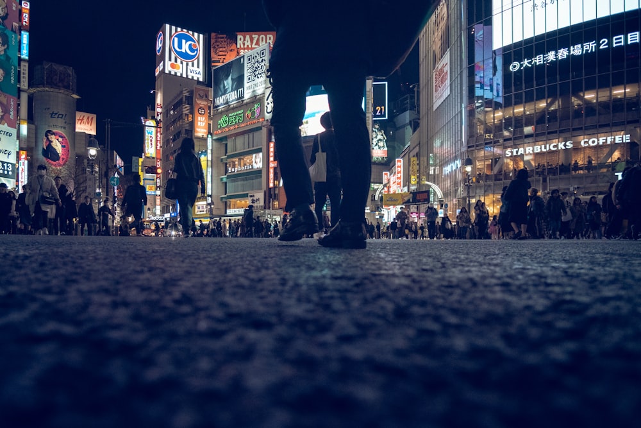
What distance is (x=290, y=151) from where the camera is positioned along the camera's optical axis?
240cm

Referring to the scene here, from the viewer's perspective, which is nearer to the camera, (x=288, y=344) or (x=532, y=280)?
(x=288, y=344)

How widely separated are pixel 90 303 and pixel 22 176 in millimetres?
47100

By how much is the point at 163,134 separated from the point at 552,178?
62.0 meters

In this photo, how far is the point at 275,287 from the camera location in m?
0.67

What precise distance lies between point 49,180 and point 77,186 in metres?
34.5

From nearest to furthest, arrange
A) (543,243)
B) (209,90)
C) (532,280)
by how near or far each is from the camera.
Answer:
(532,280) → (543,243) → (209,90)

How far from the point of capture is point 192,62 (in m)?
76.8

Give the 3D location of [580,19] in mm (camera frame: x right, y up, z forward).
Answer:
(15891, 11874, 28328)

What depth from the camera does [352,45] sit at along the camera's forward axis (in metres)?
2.22

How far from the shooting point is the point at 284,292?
2.05 feet

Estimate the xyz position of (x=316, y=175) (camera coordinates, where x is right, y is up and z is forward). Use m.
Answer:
(-0.04, 0.47, 5.68)

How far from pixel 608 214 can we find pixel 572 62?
22.7m

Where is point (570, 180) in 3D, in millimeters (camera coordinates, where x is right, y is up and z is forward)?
(15075, 2007, 27906)

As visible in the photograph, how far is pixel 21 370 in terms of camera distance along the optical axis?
10.6 inches

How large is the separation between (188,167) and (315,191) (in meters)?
2.30

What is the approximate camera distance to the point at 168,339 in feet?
1.15

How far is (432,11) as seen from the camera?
2.55m

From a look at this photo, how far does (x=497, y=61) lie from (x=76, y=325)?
120 ft

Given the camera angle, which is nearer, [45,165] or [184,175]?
[184,175]

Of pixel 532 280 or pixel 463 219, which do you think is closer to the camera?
pixel 532 280

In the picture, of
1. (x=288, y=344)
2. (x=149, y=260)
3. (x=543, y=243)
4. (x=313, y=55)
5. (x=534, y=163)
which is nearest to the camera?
(x=288, y=344)

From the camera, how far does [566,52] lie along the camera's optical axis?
95.1 ft
